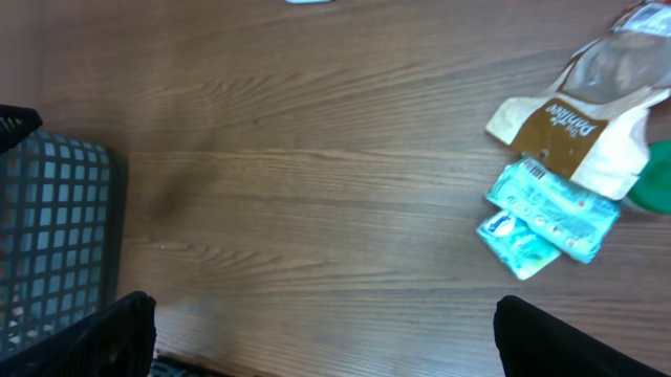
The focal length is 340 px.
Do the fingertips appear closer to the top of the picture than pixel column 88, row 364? yes
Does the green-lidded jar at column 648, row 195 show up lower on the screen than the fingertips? no
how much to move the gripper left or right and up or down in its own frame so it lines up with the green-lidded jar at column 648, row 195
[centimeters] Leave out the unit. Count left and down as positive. (-27.6, 5.8)
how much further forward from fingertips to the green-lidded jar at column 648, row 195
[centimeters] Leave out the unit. 19.6
